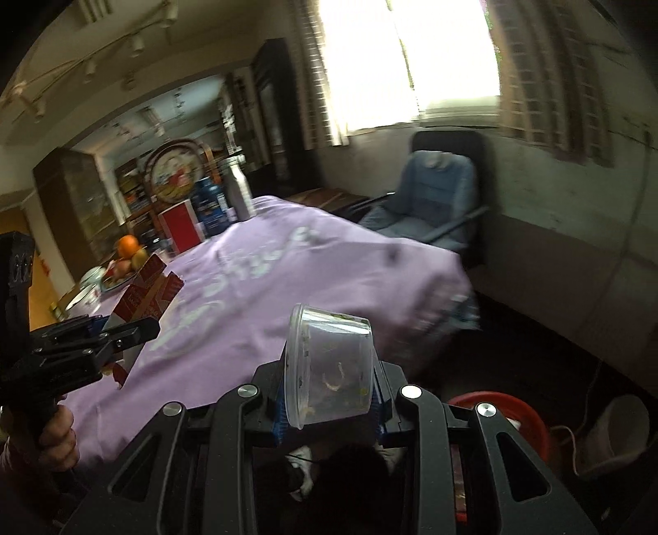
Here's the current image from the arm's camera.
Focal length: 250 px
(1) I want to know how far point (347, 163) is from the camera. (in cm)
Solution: Around 159.6 centimeters.
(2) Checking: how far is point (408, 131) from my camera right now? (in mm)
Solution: Looks like 1028 millimeters.
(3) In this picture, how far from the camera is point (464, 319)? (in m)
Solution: Depth: 0.322 meters.
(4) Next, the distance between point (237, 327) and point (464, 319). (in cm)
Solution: About 30.5 centimeters apart.
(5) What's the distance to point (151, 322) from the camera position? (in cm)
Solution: Maybe 15.6 centimeters.
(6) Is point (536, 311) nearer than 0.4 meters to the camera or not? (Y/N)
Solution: N
